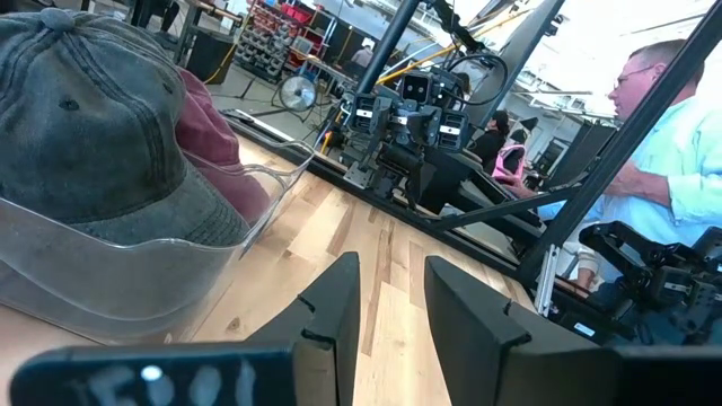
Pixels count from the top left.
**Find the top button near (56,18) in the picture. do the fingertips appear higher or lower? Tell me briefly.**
In the picture, the fingertips appear lower than the top button near (56,18).

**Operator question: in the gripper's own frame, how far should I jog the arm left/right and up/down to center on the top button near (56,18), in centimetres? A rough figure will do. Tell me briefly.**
Move the gripper 20 cm left and 9 cm up.

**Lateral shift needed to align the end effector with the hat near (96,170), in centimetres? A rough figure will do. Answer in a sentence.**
I need to move sideways to line up with the hat near (96,170), and the move is 18 cm left.

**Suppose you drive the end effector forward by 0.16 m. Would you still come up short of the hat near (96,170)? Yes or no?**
no

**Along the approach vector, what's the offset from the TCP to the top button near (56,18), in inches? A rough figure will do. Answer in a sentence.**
The forward offset of the top button near (56,18) from the gripper's fingertips along the gripper's axis is 6 in.

